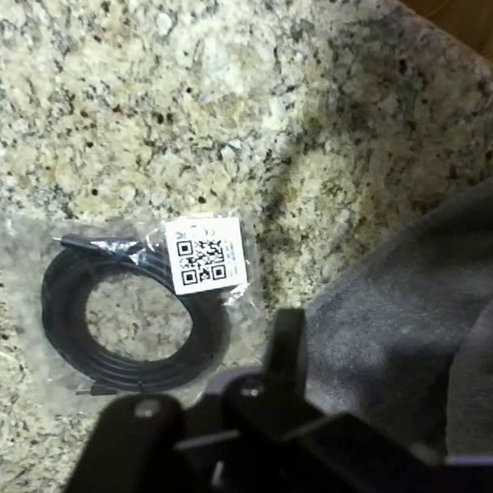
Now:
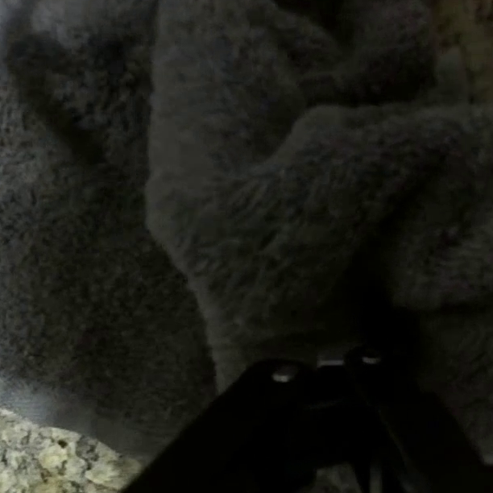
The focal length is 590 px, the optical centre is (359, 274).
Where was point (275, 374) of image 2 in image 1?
on the gripper
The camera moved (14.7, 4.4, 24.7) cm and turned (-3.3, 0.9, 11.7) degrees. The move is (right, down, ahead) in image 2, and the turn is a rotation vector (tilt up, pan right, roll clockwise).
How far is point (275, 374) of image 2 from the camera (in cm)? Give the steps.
Match in image 1: it moves with the camera, so can't triangulate
Depth ≈ 11.7 cm
